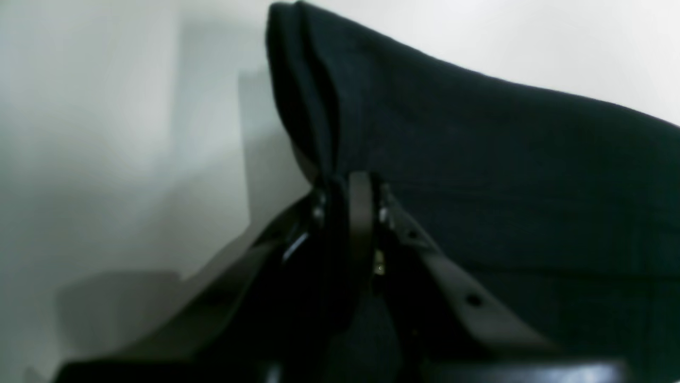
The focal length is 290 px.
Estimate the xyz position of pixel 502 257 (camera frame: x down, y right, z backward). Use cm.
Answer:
(3.2, 7.9, -14.5)

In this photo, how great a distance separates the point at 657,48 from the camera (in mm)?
199

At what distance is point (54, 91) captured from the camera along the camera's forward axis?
149mm

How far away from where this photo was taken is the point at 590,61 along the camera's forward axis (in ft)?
0.635

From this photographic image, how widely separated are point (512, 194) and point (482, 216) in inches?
0.86

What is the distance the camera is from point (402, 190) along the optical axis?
14.2 centimetres

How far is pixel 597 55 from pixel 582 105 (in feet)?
0.229

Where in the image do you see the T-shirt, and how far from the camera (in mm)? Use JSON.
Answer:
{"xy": [478, 160], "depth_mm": 152}

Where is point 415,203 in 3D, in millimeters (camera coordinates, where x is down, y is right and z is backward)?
(4, 34, -142)

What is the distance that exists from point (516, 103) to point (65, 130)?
239mm

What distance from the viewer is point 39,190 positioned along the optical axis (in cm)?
14.3

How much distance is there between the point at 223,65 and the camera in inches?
6.23

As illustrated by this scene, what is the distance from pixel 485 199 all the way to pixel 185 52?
7.03 inches

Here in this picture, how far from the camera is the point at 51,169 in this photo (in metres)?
0.145

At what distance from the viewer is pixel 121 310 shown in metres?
0.141
